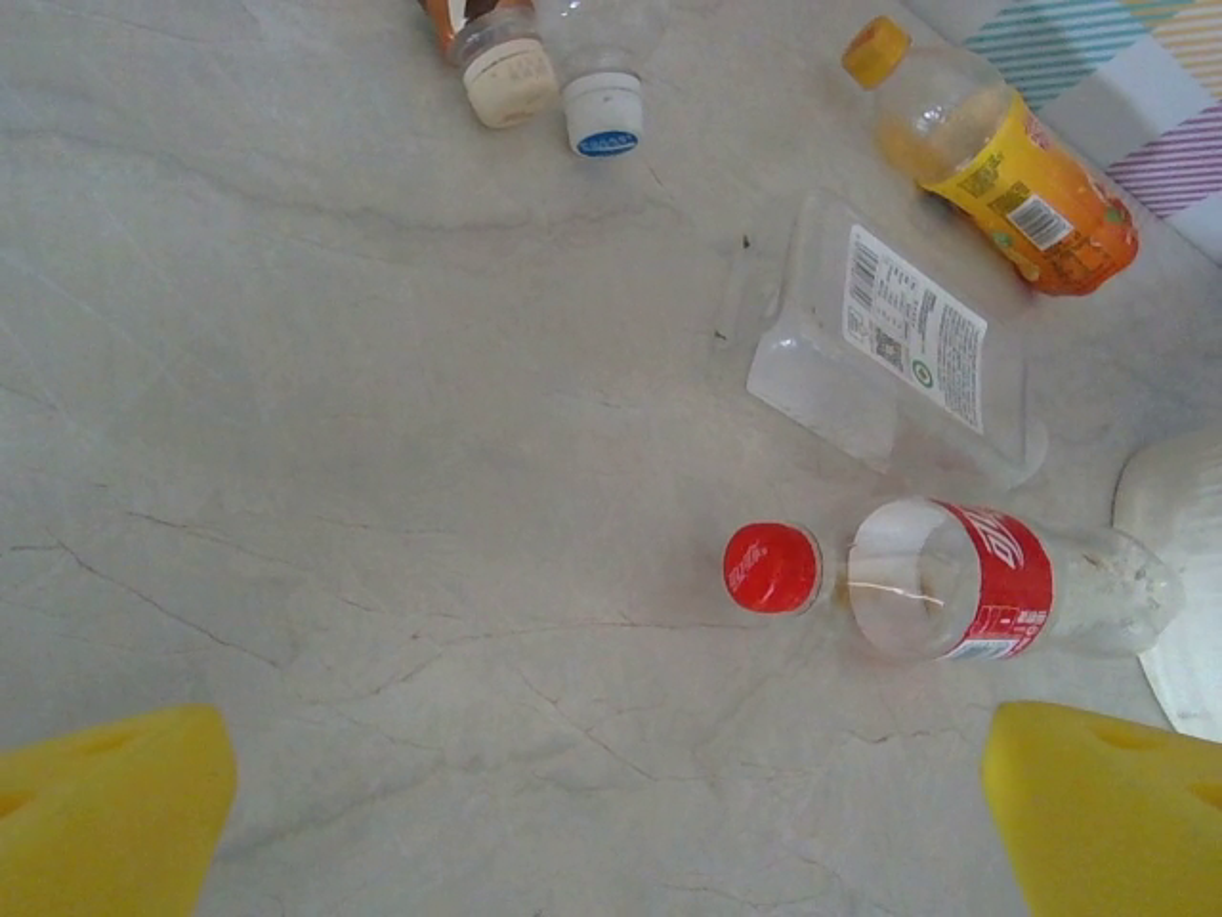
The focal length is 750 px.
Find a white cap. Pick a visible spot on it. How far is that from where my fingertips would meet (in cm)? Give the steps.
Where the fingertips would meet: at (606, 744), depth ~ 9.3 cm
White cap: at (602, 106), depth ~ 28.5 cm
Ahead = object depth - fingertip depth = 28.5 - 9.3 = 19.2 cm
Right of the fingertips ~ 0.0 cm
Down from the fingertips ~ -17.1 cm
Straight-line distance = sqrt(ahead**2 + right**2 + down**2) = sqrt(19.2**2 + 0.0**2 + (-17.1)**2) = 25.7 cm
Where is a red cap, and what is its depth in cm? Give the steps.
Location: (774, 566)
Edge pixels: (722, 568), (821, 568)
Apparent size = 821 - 722 = 99 px
Actual size ~ 3.2 cm
Depth = focal length * actual size / apparent size = 750 * 3.2 / 99 = 24.2 cm
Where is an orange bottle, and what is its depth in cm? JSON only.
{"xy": [1003, 161], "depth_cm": 39.4}
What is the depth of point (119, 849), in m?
0.07
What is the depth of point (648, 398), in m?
0.29
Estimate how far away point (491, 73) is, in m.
0.27
